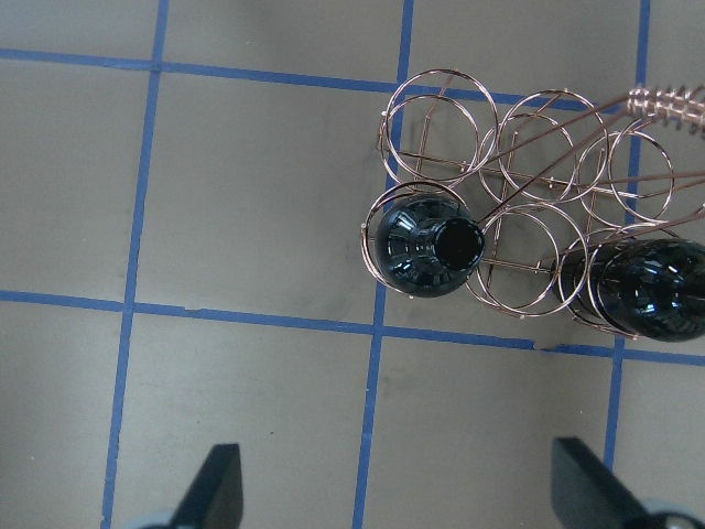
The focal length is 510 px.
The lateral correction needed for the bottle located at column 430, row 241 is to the right.
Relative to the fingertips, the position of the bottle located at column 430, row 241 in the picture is higher.
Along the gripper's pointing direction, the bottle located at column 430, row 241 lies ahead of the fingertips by 9.4 centimetres.
